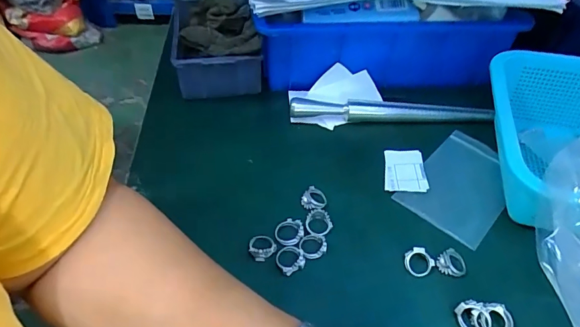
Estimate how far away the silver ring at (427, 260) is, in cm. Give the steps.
Edge pixels: (403, 262), (434, 262)
Real size ≈ 2.4 cm
Size in the image = 434 - 403 = 31 px
Focal length ≈ 400 px
Distance = focal length * real size / size in the image = 400 * 2.4 / 31 = 31.0 cm
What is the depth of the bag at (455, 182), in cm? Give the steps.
Edge pixels: (424, 161), (501, 212)
Real size ≈ 8.6 cm
Size in the image = sqrt((501 - 424)^2 + (212 - 161)^2) = 92 px
Distance = focal length * real size / size in the image = 400 * 8.6 / 92 = 37.4 cm
